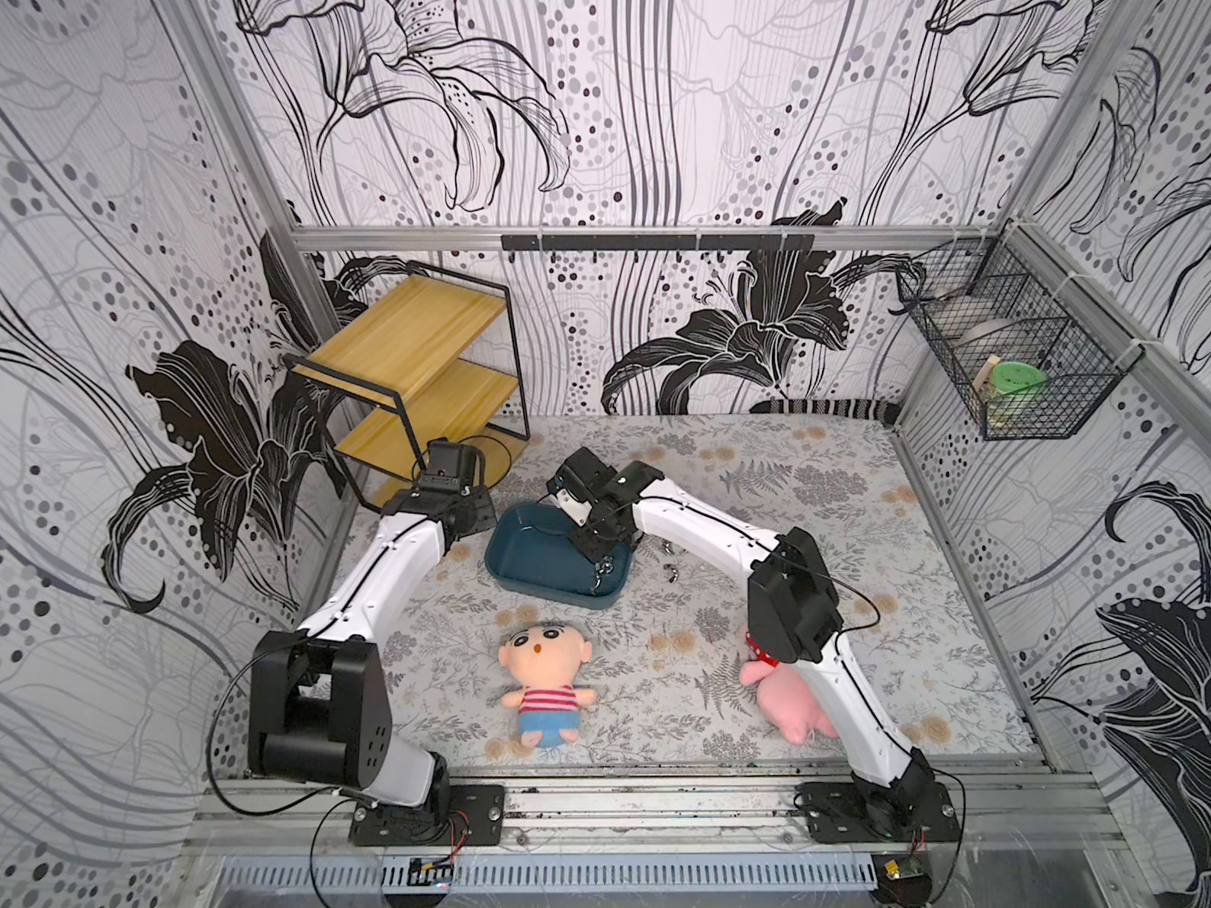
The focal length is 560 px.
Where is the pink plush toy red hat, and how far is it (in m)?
(787, 695), 0.781 m
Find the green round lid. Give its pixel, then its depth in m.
(1007, 376), 0.814 m
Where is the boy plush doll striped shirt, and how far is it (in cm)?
(545, 659), 81.6 cm
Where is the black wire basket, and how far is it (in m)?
(1029, 356), 0.828 m
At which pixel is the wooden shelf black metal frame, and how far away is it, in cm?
(412, 368), 82.7 cm
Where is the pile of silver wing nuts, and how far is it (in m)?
(603, 568), 0.987 m
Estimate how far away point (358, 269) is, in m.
0.994
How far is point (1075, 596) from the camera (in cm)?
81.4
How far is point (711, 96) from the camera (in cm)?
79.6
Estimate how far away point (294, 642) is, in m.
0.446
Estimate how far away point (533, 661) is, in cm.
80.4
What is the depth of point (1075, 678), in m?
0.808
